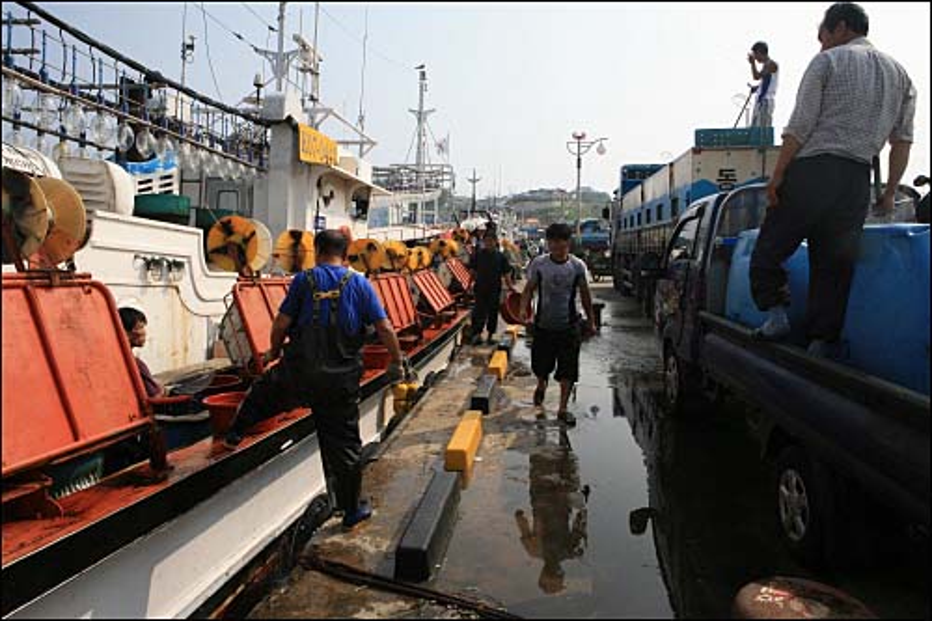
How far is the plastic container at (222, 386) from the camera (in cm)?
488.3
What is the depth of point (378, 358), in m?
6.76
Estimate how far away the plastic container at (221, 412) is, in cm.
426.2
